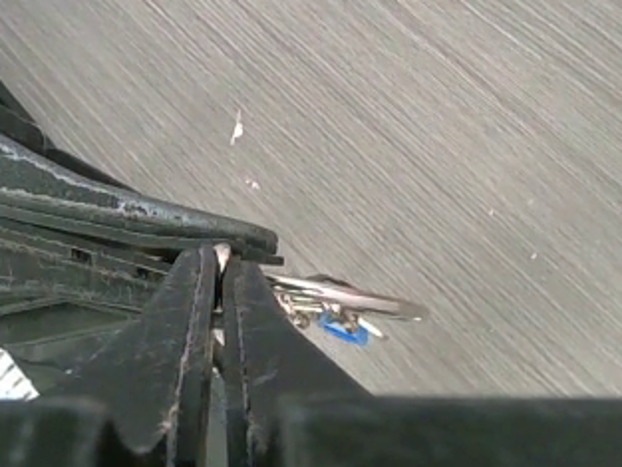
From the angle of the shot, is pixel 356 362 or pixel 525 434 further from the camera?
pixel 356 362

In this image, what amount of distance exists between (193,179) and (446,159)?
0.16 metres

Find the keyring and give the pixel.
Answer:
[358, 299]

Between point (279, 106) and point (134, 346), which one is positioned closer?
point (134, 346)

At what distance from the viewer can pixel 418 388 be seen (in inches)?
18.27

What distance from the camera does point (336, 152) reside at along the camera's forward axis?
0.49 metres

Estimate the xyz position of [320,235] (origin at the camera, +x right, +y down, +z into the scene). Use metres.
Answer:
(0.005, 0.001, 0.487)

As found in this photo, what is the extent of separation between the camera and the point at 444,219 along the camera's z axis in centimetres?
47.6

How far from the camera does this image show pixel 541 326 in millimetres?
458

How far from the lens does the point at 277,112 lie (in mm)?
504

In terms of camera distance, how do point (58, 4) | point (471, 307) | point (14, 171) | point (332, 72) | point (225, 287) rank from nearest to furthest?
1. point (225, 287)
2. point (14, 171)
3. point (471, 307)
4. point (332, 72)
5. point (58, 4)

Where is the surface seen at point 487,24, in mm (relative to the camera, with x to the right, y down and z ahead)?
(109, -130, 489)

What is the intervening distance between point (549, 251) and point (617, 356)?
0.219 feet

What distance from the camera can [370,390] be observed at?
8.5cm

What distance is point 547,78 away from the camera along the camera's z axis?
1.569 feet

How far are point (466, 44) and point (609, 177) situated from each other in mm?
116

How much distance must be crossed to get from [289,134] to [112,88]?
13.1 centimetres

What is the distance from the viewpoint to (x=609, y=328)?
452 millimetres
